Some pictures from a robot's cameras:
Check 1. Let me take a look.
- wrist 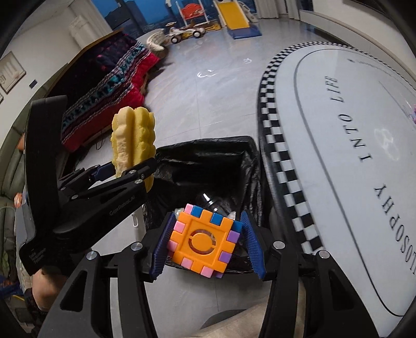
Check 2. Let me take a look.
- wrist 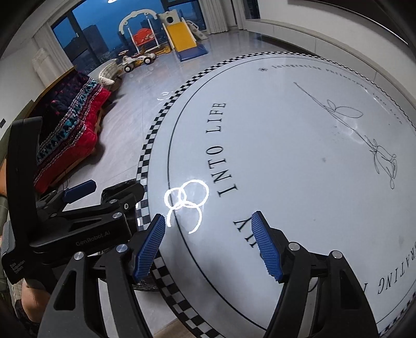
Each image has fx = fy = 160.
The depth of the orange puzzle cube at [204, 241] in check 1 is 91 millimeters.
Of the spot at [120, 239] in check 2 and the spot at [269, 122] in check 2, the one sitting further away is the spot at [269, 122] in check 2.
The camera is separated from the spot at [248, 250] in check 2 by 150 millimeters.
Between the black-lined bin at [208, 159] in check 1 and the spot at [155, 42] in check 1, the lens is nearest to the black-lined bin at [208, 159] in check 1.
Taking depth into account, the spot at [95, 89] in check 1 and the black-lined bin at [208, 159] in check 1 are 885 millimeters apart.
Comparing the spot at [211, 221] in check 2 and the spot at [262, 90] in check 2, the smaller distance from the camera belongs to the spot at [211, 221] in check 2.
